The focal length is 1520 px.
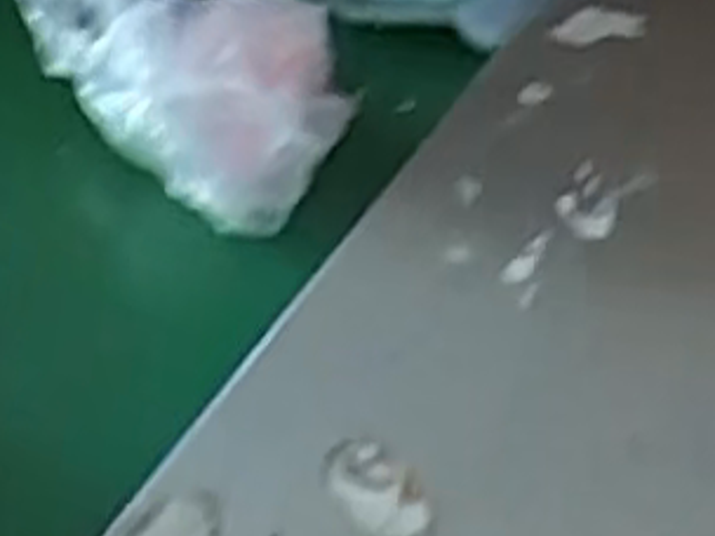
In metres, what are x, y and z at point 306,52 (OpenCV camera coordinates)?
(-0.019, -0.079, 0.559)

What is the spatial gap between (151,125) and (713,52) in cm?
29.5

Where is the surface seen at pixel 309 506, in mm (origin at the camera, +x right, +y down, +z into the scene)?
(-13, 67, 425)

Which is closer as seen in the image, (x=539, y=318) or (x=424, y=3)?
(x=539, y=318)

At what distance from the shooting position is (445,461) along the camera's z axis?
0.431 metres

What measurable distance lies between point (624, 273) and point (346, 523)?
13.1cm

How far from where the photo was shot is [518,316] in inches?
18.64

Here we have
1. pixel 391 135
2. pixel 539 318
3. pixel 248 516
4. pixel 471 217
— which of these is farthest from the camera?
pixel 391 135

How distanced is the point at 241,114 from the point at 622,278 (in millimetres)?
146

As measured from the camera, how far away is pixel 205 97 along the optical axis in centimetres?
53.6

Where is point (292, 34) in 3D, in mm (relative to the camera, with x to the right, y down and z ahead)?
(-23, -84, 552)

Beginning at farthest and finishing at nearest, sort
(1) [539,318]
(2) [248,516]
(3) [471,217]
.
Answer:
(3) [471,217] > (1) [539,318] > (2) [248,516]

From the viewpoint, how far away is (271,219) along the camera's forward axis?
0.536m

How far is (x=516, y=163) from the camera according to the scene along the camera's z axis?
55.4 cm

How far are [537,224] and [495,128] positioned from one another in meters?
0.058

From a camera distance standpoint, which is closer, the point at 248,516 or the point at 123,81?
the point at 248,516

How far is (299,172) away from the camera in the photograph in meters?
0.527

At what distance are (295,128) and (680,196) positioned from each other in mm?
133

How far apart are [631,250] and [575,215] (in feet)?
0.080

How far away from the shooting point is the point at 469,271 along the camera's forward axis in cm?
49.8

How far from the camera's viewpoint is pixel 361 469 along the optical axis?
0.433 metres

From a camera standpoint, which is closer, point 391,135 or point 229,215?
point 229,215

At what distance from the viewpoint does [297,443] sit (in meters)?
0.438
